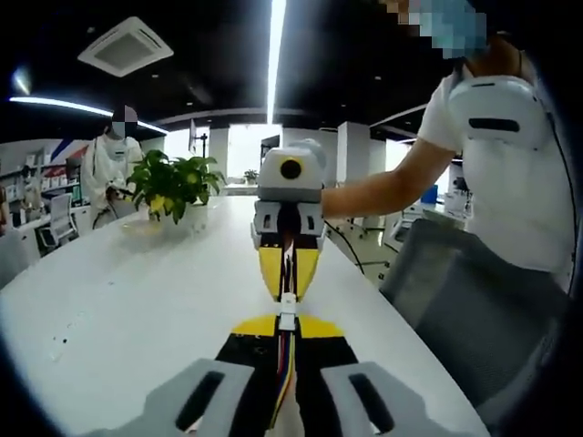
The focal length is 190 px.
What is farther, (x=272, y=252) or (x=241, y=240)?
(x=241, y=240)

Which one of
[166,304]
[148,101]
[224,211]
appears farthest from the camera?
[148,101]

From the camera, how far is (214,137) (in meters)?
4.873

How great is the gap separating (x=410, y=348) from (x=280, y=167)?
31.2 cm

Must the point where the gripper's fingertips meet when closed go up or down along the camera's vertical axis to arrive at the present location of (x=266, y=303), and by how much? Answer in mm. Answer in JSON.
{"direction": "down", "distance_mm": 86}

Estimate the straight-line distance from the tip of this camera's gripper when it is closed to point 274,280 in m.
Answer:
0.028

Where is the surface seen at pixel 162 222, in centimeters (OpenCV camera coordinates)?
(-43.3, -1.6, 56.3)

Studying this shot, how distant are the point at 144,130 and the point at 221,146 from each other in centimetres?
280.1

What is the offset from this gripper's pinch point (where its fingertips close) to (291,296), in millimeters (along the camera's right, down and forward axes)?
(5, 1, 13)

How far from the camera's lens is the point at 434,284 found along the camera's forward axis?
25.0 centimetres

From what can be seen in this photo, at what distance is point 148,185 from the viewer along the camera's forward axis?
50.7 cm

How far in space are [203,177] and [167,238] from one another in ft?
0.835

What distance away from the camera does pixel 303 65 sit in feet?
7.647

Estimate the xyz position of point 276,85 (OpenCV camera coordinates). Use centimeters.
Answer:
(-23.4, -284.0, 307.3)

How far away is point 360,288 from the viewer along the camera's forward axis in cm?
37.6

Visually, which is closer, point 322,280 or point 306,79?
point 322,280

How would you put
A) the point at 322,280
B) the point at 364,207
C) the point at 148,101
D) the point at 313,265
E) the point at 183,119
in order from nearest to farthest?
the point at 313,265 → the point at 364,207 → the point at 322,280 → the point at 148,101 → the point at 183,119

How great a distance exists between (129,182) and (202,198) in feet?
1.004

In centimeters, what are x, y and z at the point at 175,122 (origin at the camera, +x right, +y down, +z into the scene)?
(-334.3, -310.5, 435.5)

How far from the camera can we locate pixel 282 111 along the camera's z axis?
4.363 meters

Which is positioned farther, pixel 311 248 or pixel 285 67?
pixel 285 67

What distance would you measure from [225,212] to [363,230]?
3.226 metres

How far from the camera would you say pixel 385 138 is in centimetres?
500.0

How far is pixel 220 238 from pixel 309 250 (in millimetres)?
543

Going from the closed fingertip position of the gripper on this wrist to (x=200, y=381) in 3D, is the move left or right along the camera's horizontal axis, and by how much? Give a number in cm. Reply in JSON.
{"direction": "left", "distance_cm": 2.5}

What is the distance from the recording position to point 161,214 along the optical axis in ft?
1.829

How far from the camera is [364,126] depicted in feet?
14.803
